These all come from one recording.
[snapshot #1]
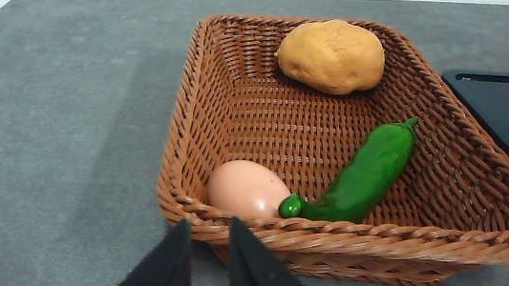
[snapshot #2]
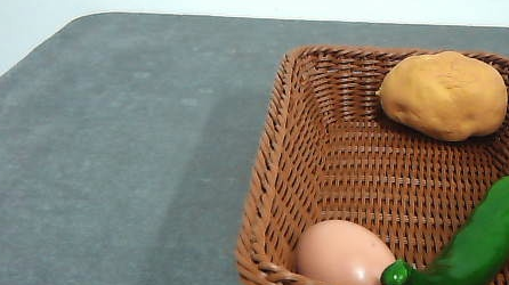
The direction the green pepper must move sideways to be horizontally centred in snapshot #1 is left.
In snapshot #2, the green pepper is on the right.
